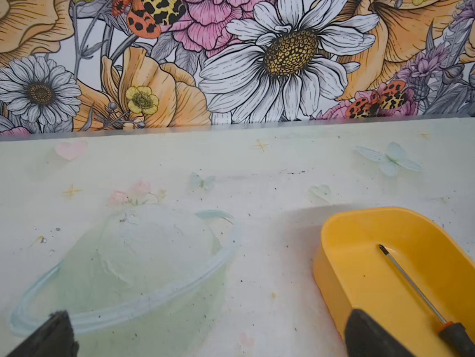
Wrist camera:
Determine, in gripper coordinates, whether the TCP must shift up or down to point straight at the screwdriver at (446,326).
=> Down
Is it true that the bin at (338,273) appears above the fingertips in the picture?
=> Yes
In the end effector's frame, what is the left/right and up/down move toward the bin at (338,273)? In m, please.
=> Right 0.126 metres; down 0.126 metres
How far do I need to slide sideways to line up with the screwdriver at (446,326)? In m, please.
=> Right 0.256 metres
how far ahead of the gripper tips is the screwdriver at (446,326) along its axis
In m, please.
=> 0.139 metres
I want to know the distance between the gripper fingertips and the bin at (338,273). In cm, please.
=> 23.0 centimetres
